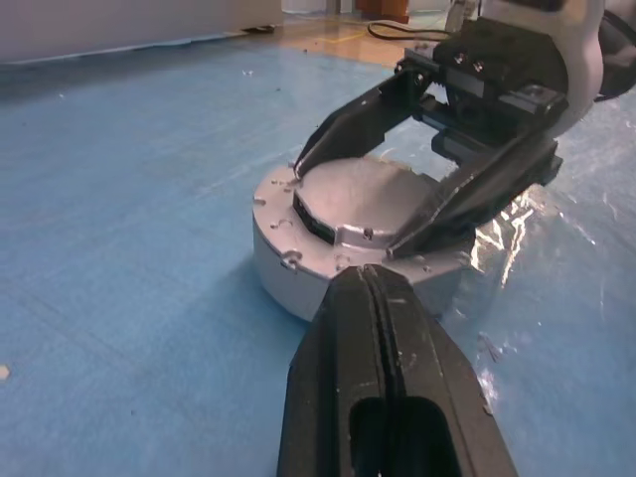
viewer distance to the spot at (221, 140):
0.307 meters
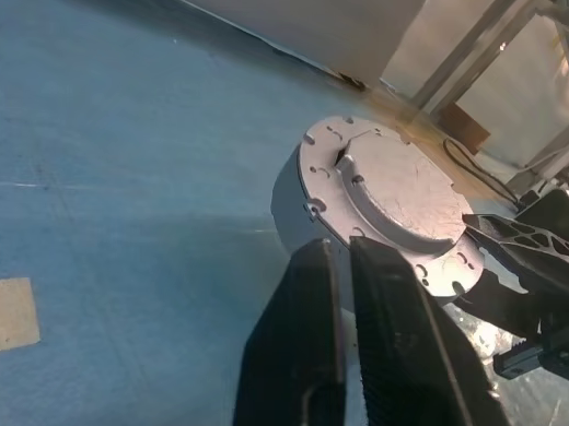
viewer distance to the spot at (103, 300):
0.155 meters
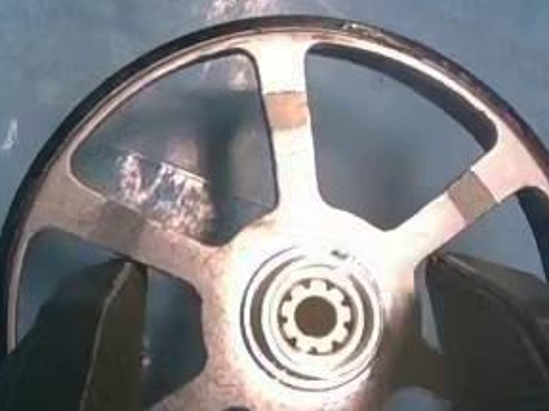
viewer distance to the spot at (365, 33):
0.109 meters
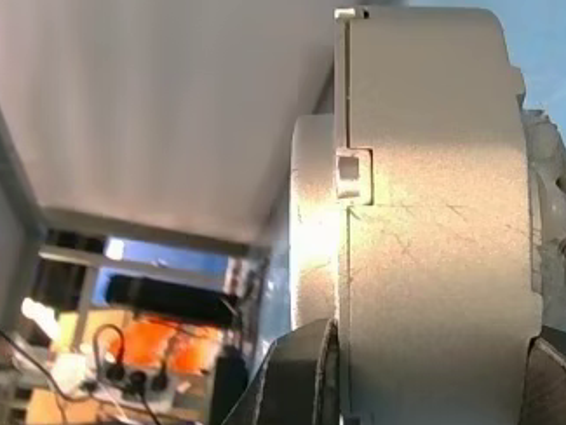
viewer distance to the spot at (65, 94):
0.881 meters
